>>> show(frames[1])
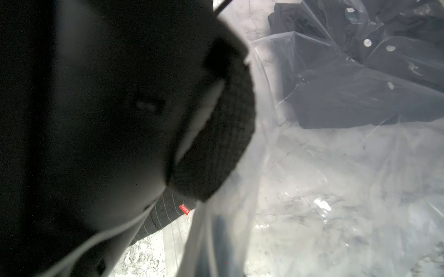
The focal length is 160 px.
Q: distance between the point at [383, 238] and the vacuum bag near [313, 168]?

11.6 cm

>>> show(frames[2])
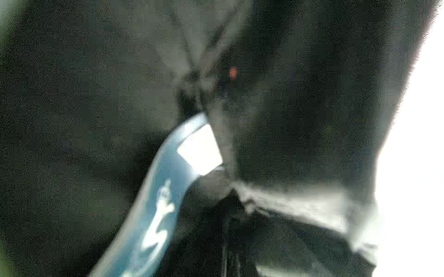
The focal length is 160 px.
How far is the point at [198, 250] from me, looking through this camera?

6.6 cm

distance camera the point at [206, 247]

6.6 cm

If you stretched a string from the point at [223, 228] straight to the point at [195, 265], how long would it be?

3.0 cm

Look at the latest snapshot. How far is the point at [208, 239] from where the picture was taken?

7.0 cm

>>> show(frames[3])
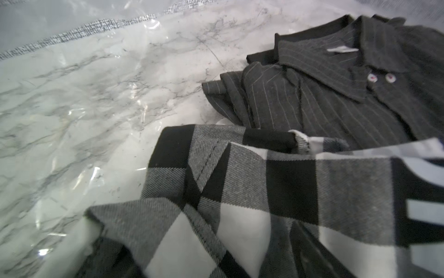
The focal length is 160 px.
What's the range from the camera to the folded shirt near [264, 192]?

10.4 cm

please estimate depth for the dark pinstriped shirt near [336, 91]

16.6 cm

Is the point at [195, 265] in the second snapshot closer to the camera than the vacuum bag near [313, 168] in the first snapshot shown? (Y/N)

Y

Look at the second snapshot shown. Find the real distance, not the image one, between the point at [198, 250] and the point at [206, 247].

0.3 cm

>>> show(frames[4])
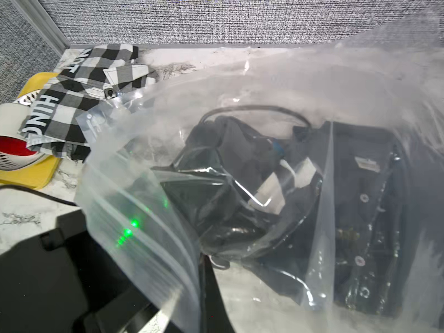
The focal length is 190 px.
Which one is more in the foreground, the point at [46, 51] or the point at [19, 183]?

The point at [19, 183]

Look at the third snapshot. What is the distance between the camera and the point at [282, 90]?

16.4 cm

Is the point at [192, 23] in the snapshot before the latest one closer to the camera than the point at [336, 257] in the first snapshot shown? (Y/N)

N

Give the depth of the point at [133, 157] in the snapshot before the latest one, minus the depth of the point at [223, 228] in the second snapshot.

6.8 cm

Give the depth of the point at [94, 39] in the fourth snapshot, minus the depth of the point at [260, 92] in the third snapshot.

38.4 cm

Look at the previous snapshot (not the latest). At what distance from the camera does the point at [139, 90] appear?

19.7 cm

